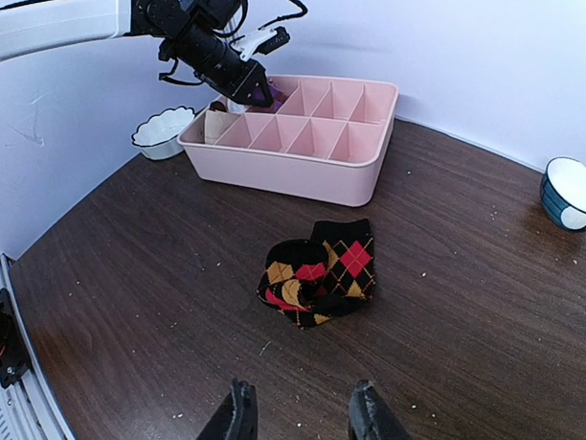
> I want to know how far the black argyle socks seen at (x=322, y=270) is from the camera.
~0.356 metres
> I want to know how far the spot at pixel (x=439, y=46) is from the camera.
~0.445 metres
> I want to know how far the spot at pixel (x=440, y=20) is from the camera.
~0.412 metres
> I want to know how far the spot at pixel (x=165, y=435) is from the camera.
~0.265 metres
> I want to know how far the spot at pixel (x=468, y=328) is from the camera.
~0.298 metres
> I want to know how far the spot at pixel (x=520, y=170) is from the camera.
~0.440 metres
